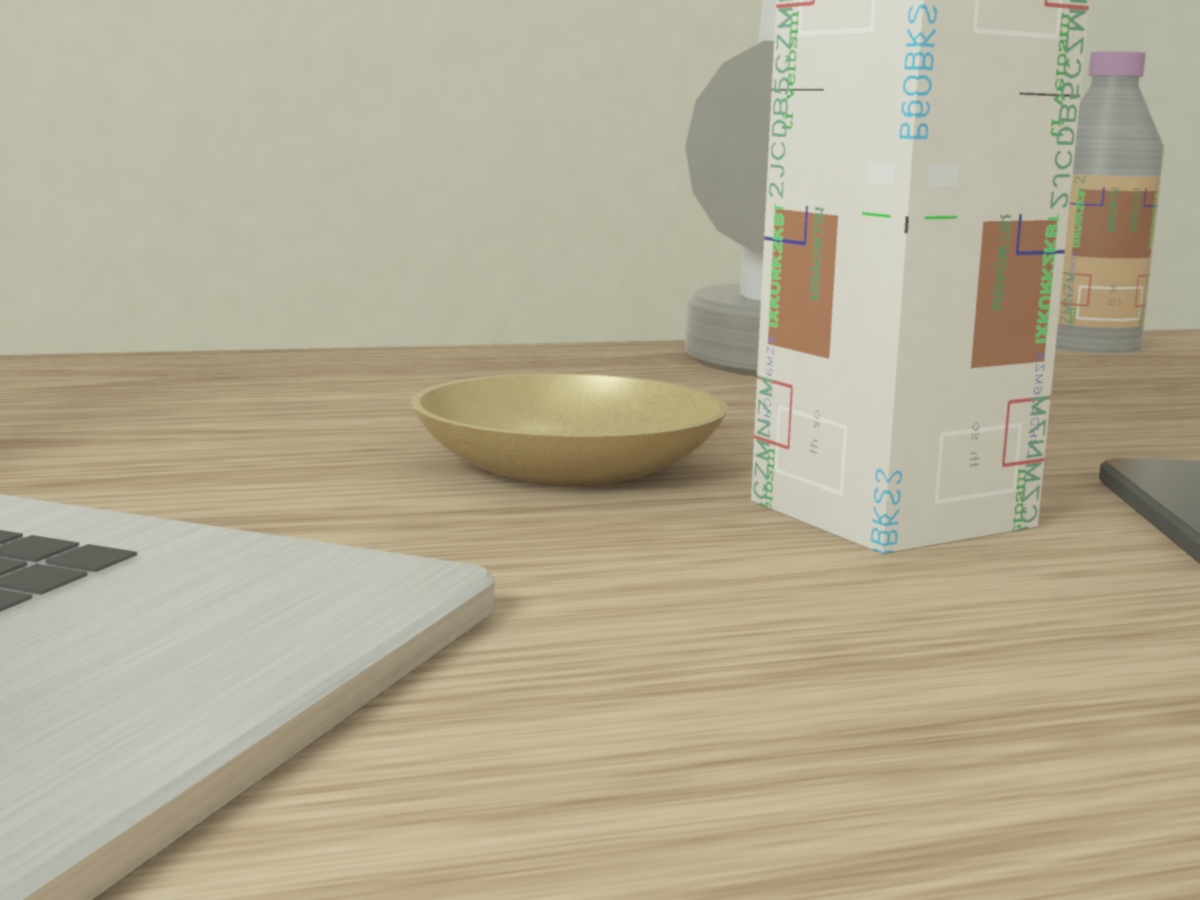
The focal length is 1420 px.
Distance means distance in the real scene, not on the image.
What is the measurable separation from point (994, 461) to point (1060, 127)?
4.07 inches

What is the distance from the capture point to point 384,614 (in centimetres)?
33.4

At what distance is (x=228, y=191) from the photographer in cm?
294.5

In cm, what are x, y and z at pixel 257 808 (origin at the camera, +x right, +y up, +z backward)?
(-6.4, -6.7, -26.5)

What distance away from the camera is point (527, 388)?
567 mm

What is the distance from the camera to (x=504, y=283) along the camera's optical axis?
10.821 ft

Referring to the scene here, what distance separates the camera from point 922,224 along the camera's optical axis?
40.9cm

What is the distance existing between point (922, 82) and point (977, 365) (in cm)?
8.8

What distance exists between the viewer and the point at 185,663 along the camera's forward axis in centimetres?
30.1

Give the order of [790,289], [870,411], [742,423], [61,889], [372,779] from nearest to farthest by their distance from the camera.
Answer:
[61,889] → [372,779] → [870,411] → [790,289] → [742,423]

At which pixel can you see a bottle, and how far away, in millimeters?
(1110,211), 806 millimeters

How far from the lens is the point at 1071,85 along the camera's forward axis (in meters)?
0.428

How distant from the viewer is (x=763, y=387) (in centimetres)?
47.2

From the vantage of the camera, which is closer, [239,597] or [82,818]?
[82,818]

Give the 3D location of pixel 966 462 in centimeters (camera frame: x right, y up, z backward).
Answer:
(11.3, -0.4, -43.9)

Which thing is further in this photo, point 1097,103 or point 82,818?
point 1097,103

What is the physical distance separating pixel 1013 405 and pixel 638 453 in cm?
12.1

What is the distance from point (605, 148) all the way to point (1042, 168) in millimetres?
2992
